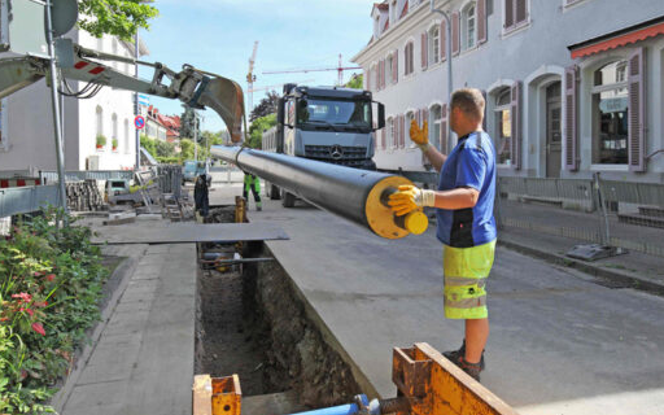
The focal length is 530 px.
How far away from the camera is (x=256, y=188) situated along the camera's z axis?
48.0ft

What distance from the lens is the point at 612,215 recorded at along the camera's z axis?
791cm

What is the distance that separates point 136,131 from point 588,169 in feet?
66.6

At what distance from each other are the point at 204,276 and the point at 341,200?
790 centimetres

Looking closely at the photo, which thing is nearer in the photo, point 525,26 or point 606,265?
point 606,265

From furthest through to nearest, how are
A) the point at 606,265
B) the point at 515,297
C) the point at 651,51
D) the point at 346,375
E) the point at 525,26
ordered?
the point at 525,26, the point at 651,51, the point at 606,265, the point at 515,297, the point at 346,375

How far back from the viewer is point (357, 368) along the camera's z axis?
142 inches

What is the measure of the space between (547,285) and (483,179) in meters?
3.89

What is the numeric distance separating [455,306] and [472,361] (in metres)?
0.41

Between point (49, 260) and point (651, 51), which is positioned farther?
point (651, 51)

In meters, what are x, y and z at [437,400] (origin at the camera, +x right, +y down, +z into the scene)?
(0.37, 0.66, 1.89)

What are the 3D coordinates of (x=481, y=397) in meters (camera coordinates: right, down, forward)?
(0.44, 0.55, 1.59)

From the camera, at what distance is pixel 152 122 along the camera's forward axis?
246 ft

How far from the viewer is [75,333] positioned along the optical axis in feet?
12.3

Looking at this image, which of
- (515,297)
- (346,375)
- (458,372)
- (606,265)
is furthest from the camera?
(606,265)

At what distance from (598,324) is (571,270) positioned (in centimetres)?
270

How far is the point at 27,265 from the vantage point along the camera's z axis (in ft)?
12.0

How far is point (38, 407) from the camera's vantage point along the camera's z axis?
2588 millimetres

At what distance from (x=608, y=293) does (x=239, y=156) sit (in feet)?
14.7

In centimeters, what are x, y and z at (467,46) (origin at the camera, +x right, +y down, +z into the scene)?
(505, -600, 1921)

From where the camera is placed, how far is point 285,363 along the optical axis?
532 cm

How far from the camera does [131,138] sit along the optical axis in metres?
29.3

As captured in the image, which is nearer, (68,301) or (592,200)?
(68,301)
